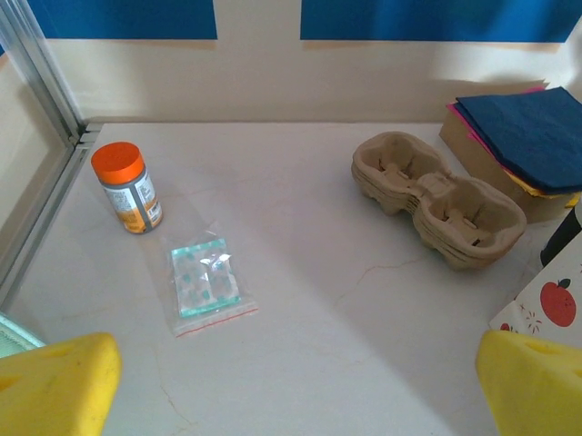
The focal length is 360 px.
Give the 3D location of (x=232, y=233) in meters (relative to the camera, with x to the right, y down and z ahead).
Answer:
(-0.076, 0.021, 0.461)

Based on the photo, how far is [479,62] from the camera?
576 mm

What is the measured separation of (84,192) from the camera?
503 millimetres

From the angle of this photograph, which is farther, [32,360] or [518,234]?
[518,234]

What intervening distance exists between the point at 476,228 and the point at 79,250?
1.604 ft

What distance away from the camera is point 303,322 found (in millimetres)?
386

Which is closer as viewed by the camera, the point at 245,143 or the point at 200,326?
the point at 200,326

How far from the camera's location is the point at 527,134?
49.9cm

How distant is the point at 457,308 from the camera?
40.1 cm

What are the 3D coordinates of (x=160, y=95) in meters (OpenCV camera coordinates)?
(-0.221, -0.205, 0.601)

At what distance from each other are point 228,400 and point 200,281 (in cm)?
13.4

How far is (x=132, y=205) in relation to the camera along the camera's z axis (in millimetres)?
414

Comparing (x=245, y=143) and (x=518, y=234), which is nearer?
(x=518, y=234)

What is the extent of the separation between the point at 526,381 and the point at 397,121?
63.5cm

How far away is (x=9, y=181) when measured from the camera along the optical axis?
1.628 feet

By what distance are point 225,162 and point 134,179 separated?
0.583 ft

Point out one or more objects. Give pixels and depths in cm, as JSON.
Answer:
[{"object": "cardboard carrier", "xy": [438, 196], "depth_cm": 42.0}, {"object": "orange-capped bottle", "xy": [128, 186], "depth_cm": 39.4}, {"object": "small zip bag", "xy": [205, 282], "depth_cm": 41.1}]

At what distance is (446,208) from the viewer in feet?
1.445
